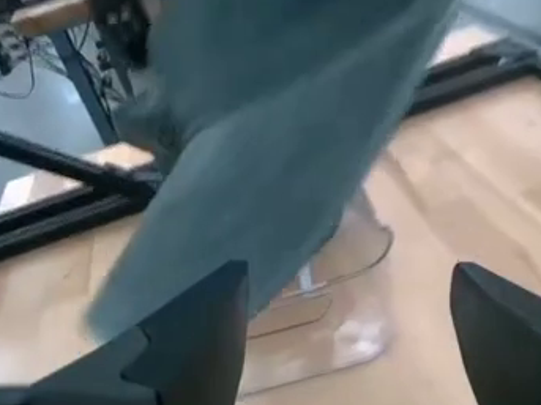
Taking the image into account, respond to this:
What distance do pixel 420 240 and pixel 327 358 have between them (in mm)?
143

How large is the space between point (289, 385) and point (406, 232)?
0.178 meters

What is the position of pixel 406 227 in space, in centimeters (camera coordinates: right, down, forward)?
(12.6, 2.3, 47.1)

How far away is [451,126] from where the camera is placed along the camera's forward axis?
22.82 inches

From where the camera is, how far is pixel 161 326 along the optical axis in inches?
3.02

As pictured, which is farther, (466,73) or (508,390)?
(466,73)

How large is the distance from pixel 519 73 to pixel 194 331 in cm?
65.5

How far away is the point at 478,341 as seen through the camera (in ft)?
0.296

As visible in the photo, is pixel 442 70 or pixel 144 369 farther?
pixel 442 70

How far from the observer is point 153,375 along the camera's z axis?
0.064m

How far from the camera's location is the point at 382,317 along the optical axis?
400 mm

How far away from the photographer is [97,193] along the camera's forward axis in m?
0.622

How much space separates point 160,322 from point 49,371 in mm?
424

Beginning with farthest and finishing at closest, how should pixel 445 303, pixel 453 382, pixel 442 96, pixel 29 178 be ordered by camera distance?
pixel 29 178 > pixel 442 96 > pixel 445 303 > pixel 453 382

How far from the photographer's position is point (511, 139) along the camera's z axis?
0.533 meters

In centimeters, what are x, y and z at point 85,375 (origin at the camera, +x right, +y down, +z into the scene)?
(-2.2, 2.1, 6.4)

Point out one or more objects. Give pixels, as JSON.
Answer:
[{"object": "clear stand", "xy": [332, 323]}]

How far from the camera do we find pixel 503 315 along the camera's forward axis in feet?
0.264
